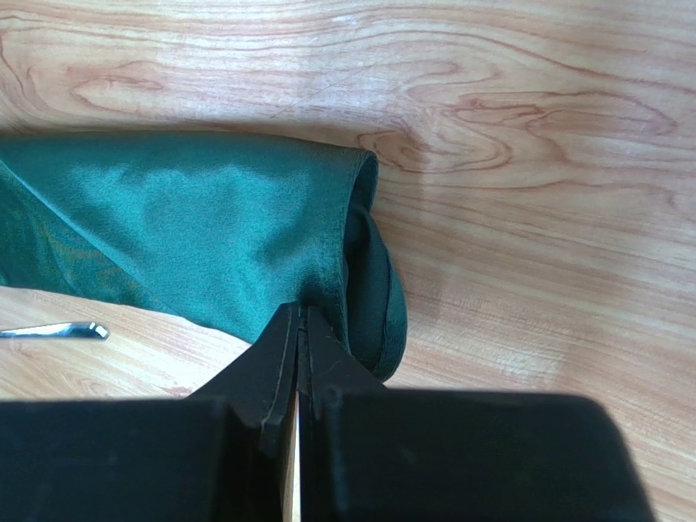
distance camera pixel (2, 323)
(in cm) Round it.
roughly 29 cm
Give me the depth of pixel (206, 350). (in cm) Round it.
roughly 23 cm
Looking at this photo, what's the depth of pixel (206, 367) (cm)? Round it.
roughly 23 cm
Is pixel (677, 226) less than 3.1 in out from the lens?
no
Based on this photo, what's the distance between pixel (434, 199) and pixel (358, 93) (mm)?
roughly 41 mm
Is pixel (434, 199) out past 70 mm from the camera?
yes
